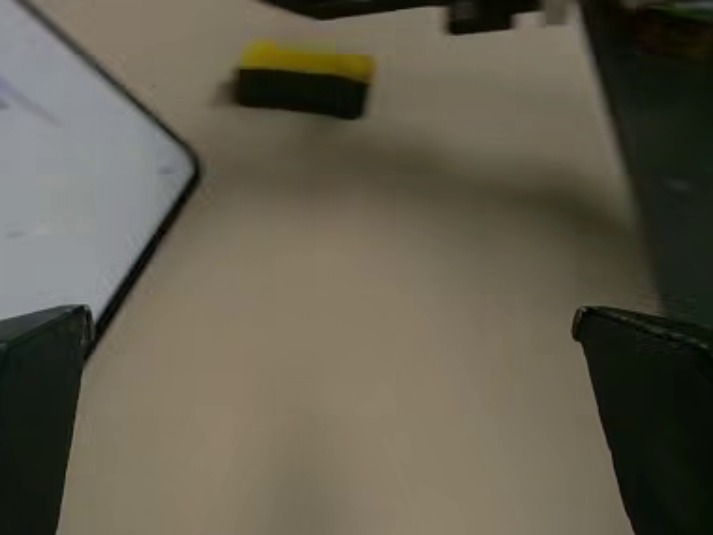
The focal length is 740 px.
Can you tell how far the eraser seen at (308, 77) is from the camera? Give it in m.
0.356 m.

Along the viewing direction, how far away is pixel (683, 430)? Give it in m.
0.080 m.

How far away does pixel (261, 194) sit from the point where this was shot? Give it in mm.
310 mm.

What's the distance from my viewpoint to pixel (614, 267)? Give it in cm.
30.4 cm.

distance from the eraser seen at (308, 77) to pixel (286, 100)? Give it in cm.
1.7 cm.

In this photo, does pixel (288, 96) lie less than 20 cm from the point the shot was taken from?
No.

